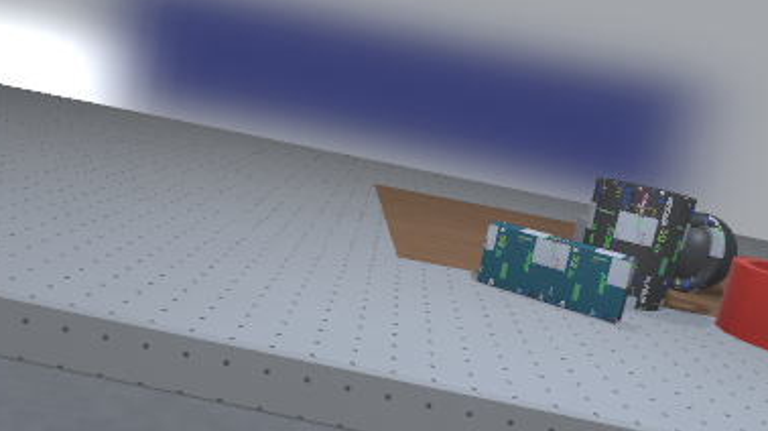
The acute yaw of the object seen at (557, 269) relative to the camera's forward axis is 65 deg.
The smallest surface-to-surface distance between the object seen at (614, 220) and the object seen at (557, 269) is 0.038 meters.
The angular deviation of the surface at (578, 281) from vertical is 0 deg.
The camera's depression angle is 9 deg.
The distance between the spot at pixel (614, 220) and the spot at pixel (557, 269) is 0.069 meters.
